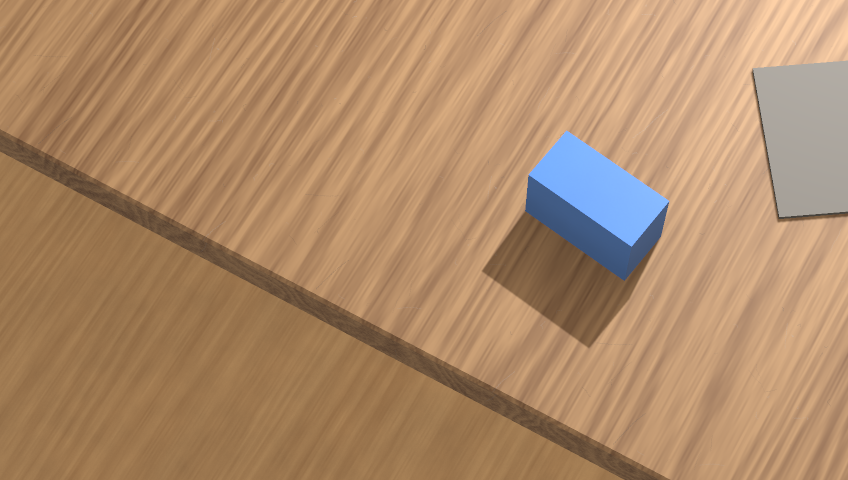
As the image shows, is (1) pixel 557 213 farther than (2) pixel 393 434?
No

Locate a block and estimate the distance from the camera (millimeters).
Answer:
(595, 205), 1039 millimeters

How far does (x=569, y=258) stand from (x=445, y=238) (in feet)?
0.216

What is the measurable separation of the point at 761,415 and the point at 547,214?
15.1 cm

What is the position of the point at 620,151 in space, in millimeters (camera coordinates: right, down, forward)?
(105, -47, 1100)

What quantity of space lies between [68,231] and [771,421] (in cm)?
87.8

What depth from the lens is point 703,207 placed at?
108.6cm

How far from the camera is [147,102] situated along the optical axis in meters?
1.114

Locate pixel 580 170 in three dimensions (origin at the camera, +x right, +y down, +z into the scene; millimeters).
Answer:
(80, -36, 1047)

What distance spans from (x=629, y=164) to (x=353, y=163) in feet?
0.485

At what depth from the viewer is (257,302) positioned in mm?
1735

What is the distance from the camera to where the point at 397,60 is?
1124mm

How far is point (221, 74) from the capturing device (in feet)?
3.679

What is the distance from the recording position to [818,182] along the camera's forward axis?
3.573ft

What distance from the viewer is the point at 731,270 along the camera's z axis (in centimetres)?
107.1

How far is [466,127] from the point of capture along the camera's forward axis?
3.631 feet

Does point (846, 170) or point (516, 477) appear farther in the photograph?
point (516, 477)

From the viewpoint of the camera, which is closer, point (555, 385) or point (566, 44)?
point (555, 385)
